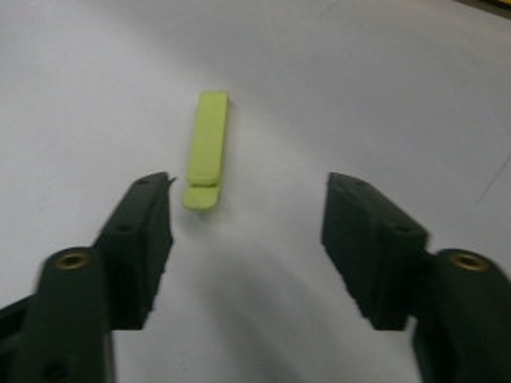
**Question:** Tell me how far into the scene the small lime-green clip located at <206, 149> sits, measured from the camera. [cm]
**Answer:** Around 14.3 cm.

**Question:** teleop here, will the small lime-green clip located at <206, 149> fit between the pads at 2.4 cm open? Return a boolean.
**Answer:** True

